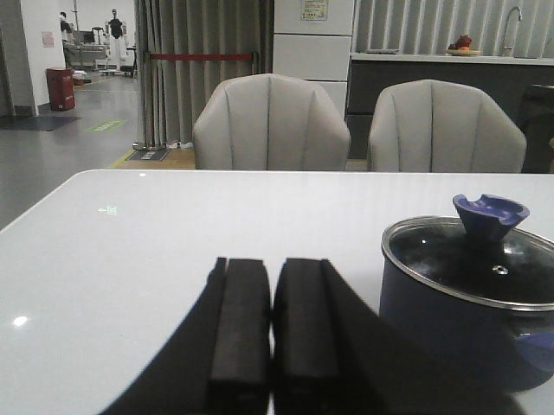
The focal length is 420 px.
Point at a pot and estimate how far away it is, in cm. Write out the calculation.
Position in the image: (468, 289)
Edge pixels: (466, 199), (466, 371)
Span in the image = 371 - 199 = 172 px
True span: about 14.4 cm
Distance = focal length * true span / span in the image = 420 * 14.4 / 172 = 35.2 cm
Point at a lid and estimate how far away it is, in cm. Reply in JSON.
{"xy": [506, 272], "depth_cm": 33.9}
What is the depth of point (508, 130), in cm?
130.5
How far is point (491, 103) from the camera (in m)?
1.351
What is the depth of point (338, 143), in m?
1.299
